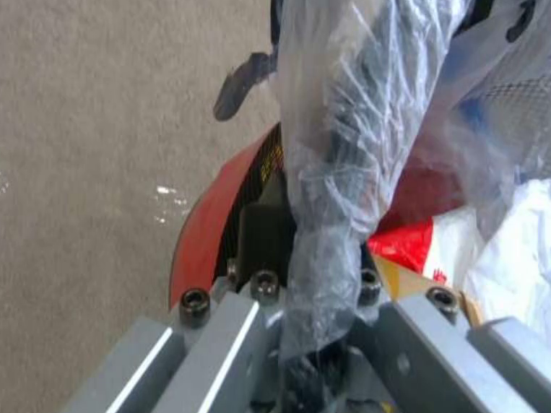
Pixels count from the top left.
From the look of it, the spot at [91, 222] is 40.4 cm from the camera.
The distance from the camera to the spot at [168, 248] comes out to 46.1 cm.
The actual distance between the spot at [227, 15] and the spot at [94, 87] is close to 28.5 cm.
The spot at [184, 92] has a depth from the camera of 53.4 cm.
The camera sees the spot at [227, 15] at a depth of 63.6 cm.
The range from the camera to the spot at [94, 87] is 44.0 cm.
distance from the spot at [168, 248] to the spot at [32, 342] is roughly 16.9 cm
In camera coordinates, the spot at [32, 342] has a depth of 34.3 cm.
